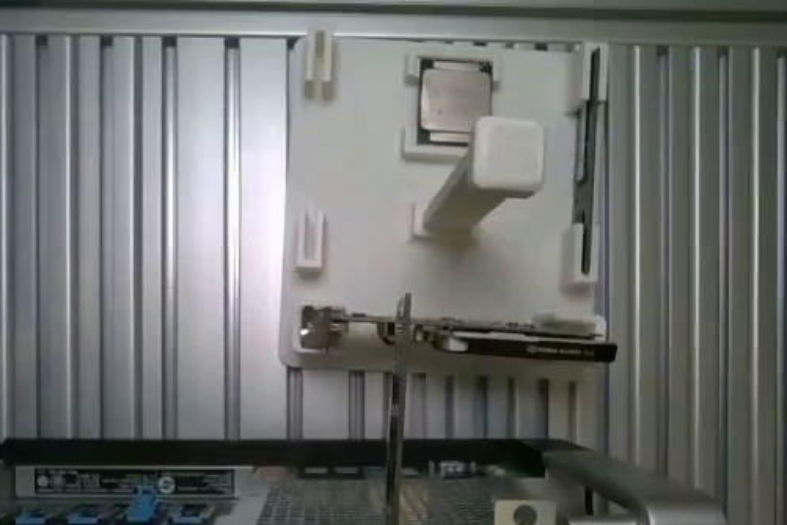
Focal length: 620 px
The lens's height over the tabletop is 39.2 cm.
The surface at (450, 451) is 1.5 cm above the tabletop.
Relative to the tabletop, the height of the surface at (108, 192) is 0.0 cm.
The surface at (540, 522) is 15.4 cm above the tabletop.
